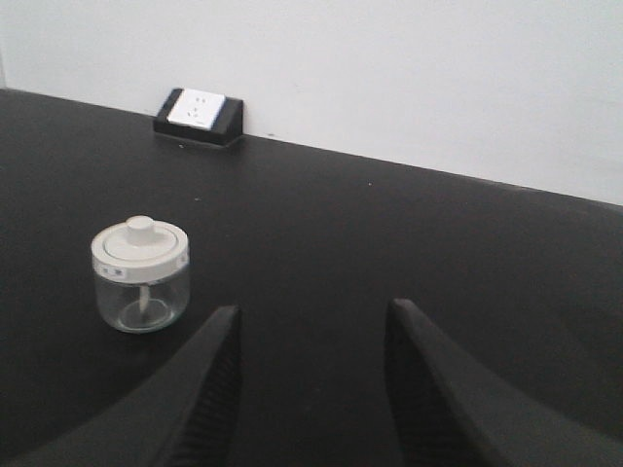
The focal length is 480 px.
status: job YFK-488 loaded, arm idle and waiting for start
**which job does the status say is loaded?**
YFK-488

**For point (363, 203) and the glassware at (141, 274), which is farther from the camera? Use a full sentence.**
Checking point (363, 203) against the glassware at (141, 274), the farther from the camera turns out to be point (363, 203).

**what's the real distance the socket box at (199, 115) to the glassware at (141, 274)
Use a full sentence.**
The straight-line distance between the socket box at (199, 115) and the glassware at (141, 274) is 0.558 m.

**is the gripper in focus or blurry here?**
blurry and dark

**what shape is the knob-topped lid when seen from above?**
round

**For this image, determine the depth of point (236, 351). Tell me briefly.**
The camera depth at point (236, 351) is 0.113 m.

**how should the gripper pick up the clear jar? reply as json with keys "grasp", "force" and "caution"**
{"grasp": "close around the sides of the body", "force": "gentle", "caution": "don't lift by the top, it may come off"}

